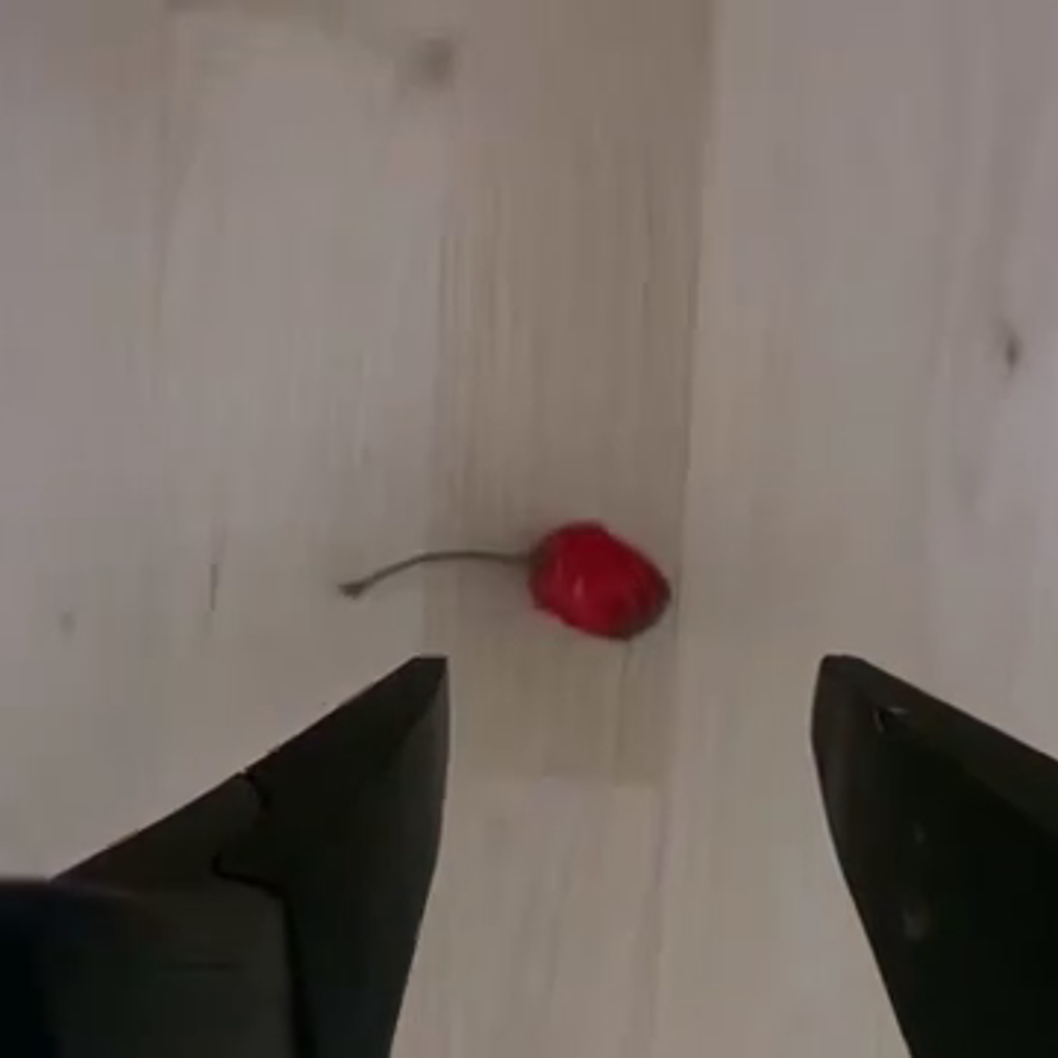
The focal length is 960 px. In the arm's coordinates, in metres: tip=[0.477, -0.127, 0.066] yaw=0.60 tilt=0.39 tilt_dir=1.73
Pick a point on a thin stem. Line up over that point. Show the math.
Thin stem: pixel (456, 556)
Going straight down, the gripper lands at: (515, 647)
Offset right in the picture ≈ -0.010 m
Offset up in the picture ≈ 0.017 m
Picture right, in the arm's axes = (cos(yaw), sin(yaw)) = (cos(0.60), sin(0.60)) = (0.825, 0.565)
Picture up, in the arm's axes = (-sin(yaw), cos(yaw)) = (-0.565, 0.825)
Move = offset right × picture right + offset up × picture up = -0.010 × (0.825, 0.565) + 0.017 × (-0.565, 0.825) = (-0.018, 0.008) m
Goal = tip + move = (0.477, -0.127) + (-0.018, 0.008) = (0.459, -0.119) m
Distance to move = √((-0.018)² + 0.008²) = 0.01970 m
Lined up to begin with (within 0.02 m)? 0.01970 < 0.02, so yes
